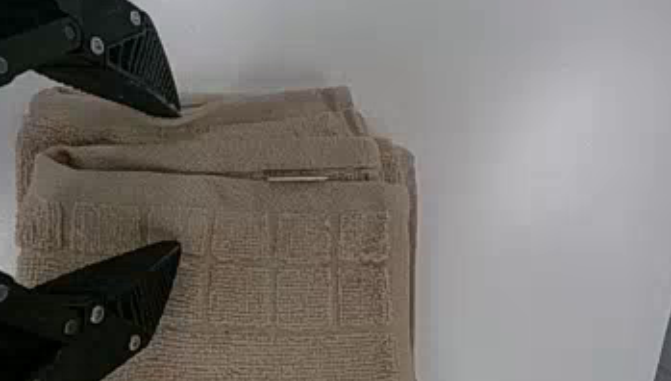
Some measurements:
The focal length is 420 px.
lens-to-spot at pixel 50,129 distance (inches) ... 8.1
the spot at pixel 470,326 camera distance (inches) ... 9.9
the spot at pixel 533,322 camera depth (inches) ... 10.3
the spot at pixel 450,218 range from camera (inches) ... 10.1
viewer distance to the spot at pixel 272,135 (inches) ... 8.7
